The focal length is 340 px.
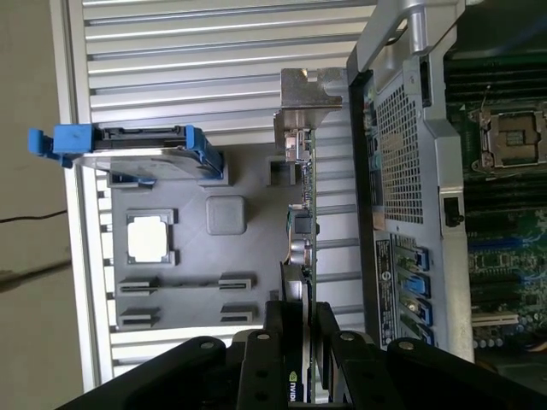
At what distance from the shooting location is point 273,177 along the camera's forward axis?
367 millimetres

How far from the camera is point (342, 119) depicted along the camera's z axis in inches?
15.34

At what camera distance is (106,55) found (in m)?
0.390

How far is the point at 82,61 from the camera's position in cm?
38.8

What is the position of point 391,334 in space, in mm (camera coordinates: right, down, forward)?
(129, 139, 372)

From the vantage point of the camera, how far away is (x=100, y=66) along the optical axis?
389 millimetres

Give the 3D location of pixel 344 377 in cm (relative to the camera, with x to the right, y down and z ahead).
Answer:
(1.9, 4.6, 9.1)

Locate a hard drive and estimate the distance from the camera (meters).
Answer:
[141, 149], 0.237 meters

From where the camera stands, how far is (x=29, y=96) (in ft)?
3.926

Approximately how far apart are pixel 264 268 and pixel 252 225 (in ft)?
0.170

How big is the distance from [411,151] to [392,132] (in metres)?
0.044

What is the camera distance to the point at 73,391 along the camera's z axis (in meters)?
1.203

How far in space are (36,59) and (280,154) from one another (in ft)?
4.173

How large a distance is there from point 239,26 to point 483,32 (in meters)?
0.252

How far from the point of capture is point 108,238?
389mm

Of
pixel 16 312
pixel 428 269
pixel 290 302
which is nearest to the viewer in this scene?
pixel 290 302

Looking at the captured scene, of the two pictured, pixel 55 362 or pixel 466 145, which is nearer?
pixel 466 145
